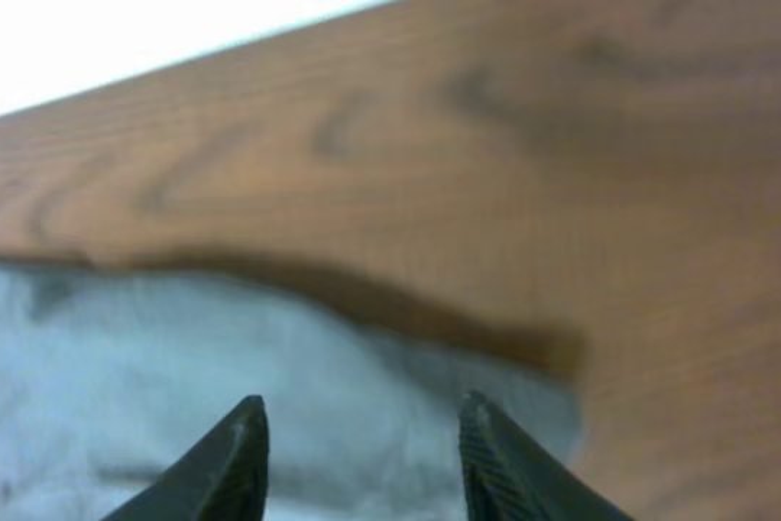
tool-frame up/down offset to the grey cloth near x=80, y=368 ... down by 0.138 m
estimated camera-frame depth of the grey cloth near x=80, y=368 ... 0.333 m
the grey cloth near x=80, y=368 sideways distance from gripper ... left by 0.201 m
